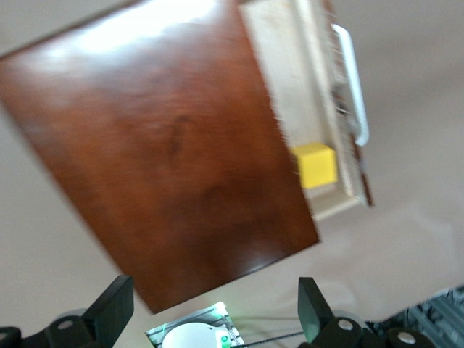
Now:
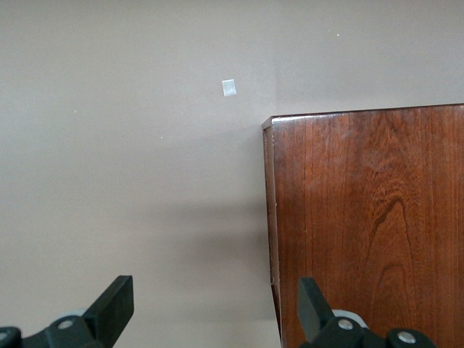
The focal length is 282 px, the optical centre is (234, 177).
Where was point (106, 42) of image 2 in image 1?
out of view
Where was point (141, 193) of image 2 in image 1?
out of view
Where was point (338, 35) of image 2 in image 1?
out of view
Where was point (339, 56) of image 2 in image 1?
out of view
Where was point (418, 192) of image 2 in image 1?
[205, 101]
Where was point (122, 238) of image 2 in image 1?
out of view
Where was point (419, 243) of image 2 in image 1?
[230, 157]
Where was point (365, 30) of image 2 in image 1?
out of view
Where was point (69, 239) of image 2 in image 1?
out of view
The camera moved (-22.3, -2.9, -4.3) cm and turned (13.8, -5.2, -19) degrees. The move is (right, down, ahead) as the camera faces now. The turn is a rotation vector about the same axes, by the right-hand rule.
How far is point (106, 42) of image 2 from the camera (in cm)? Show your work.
Same point in image 1: out of view, so can't triangulate
Estimated depth ≈ 54.3 cm
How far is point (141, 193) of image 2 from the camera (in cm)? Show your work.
Same point in image 1: out of view, so can't triangulate
Estimated depth ≈ 58.2 cm
